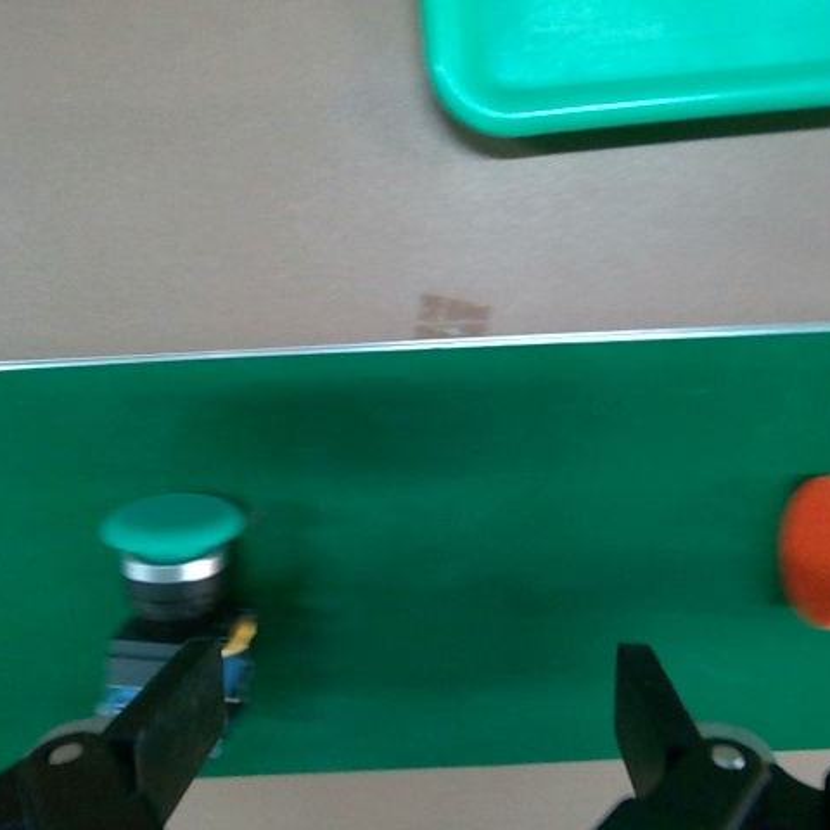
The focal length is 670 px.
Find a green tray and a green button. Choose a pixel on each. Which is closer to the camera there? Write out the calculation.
Green tray: pixel (521, 68), depth ≈ 25.9 cm
Green button: pixel (175, 528), depth ≈ 20.8 cm
Comparison: 20.8 < 25.9
Answer: green button
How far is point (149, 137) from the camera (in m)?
0.27
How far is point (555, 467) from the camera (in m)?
0.22
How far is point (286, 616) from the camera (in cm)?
22.6
